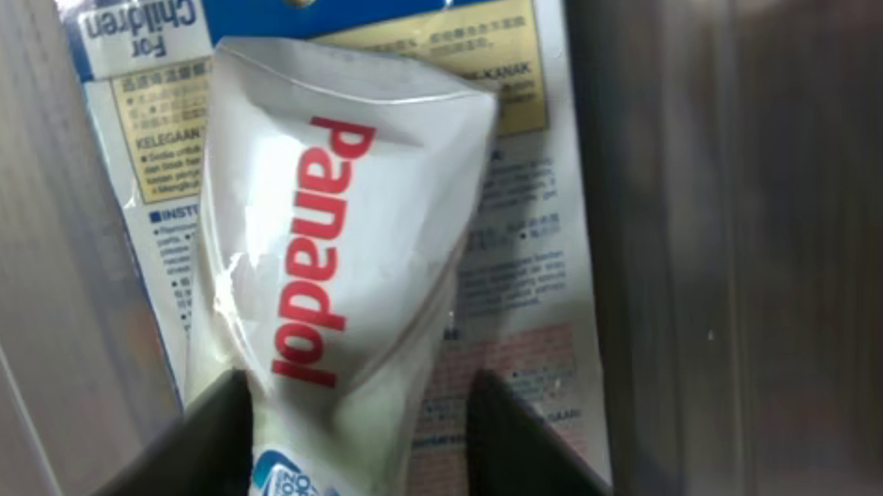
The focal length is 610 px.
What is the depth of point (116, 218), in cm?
16.5
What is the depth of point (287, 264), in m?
0.100
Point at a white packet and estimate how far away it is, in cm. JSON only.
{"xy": [346, 155], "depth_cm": 9.6}
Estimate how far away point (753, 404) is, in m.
0.177
